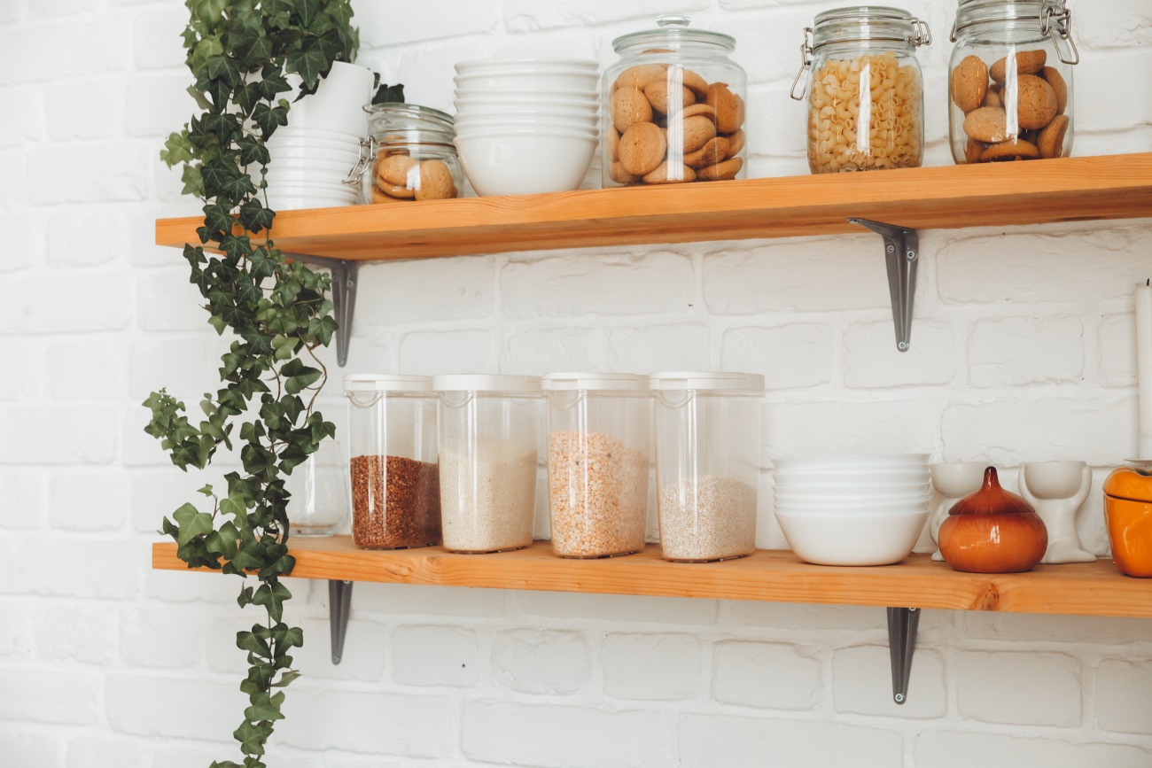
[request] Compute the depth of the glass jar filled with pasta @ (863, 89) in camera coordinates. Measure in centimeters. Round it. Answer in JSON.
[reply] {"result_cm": 175}
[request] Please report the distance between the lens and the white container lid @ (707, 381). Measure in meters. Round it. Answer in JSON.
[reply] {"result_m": 1.81}
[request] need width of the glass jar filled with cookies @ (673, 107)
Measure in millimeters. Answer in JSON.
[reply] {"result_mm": 143}
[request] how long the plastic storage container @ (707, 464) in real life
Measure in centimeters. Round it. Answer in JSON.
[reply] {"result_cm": 19}
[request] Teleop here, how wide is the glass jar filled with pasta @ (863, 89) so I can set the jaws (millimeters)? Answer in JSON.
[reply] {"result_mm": 128}
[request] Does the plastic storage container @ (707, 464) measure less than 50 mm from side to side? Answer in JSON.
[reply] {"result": false}
